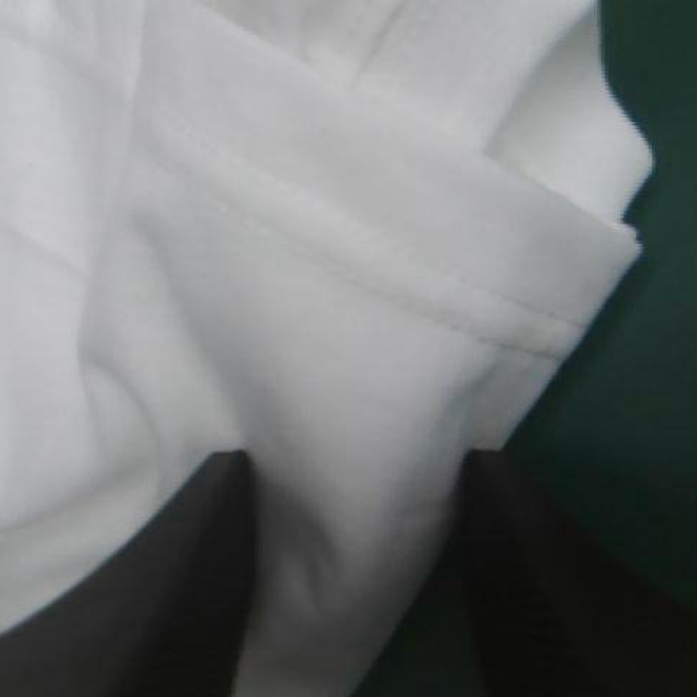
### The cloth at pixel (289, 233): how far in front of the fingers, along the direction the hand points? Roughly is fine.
approx. 1 cm

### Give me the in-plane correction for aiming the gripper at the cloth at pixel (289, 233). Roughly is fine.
1 cm left, 4 cm up

